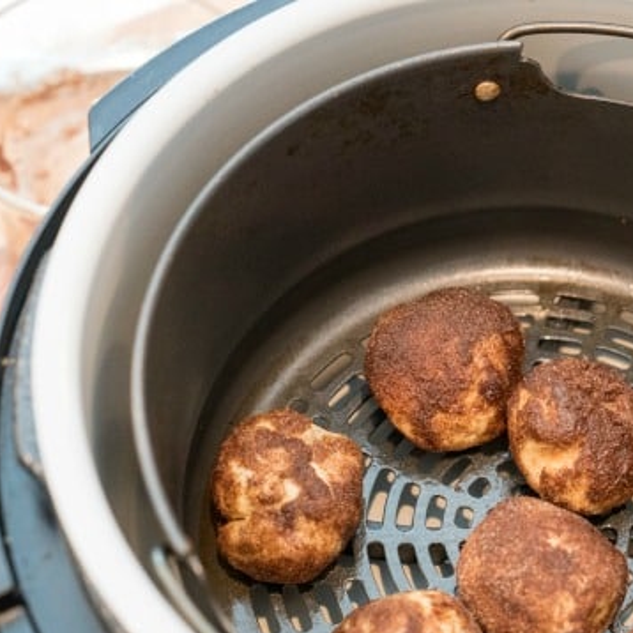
Q: How far is the round donut ball near [285, 497] away from the perforated basket base near [487, 478], in cm?
A: 6.9
Q: In this picture, how far from the camera is the perforated basket base, in cm?
A: 54.3
Q: From where this photo was taken, how far away is the surface at [515, 262], in cm?
A: 58.6
Q: What's the as-the-crow-flies distance from the surface at [386, 223] to the surface at [575, 469], in cm?
A: 10.4
Q: I'd like to know how much farther the surface at [386, 223] is than the surface at [78, 253] from where the camera is. In cm, please.
A: 10.2
Q: Compute the depth of the round donut ball near [285, 497] in camera coordinates. In cm, please.
A: 50.0
Q: How far away does the surface at [575, 469] sit from the point where this was shot, in cm?
A: 51.4
Q: Please determine how far apart the surface at [78, 253] and the surface at [515, 262] are. In cm, please.
A: 16.5
